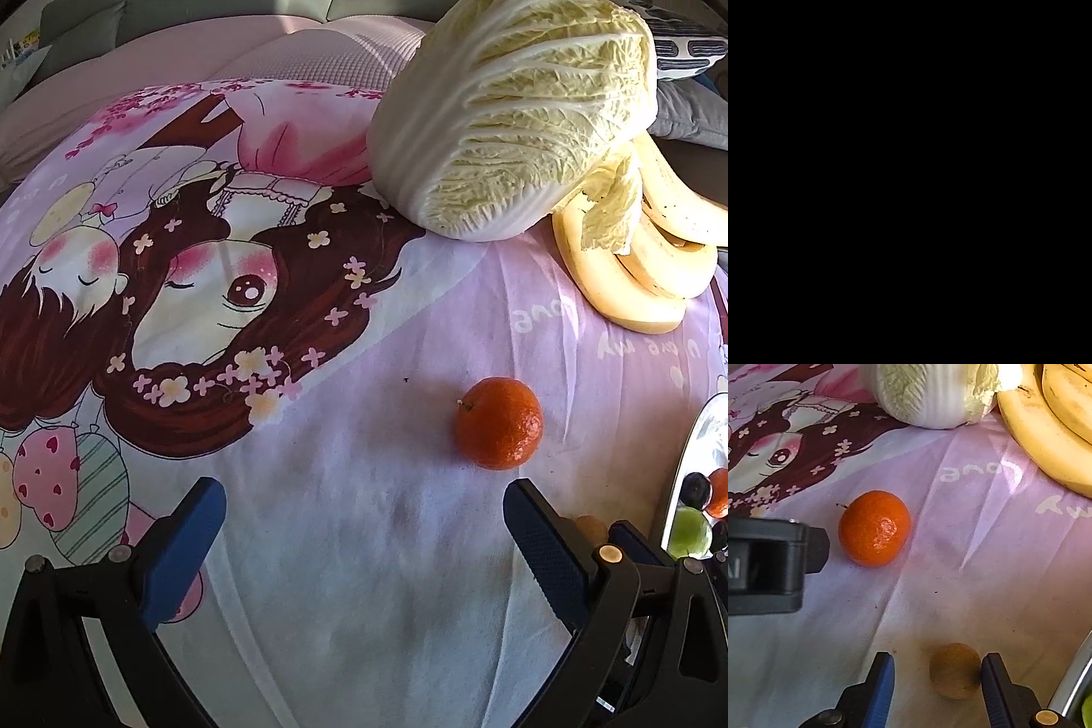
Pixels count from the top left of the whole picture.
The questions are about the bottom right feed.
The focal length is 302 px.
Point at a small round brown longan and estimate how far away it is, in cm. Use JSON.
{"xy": [955, 671], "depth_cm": 12.4}
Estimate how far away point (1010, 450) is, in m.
0.201
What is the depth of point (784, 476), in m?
0.208
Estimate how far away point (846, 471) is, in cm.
20.1
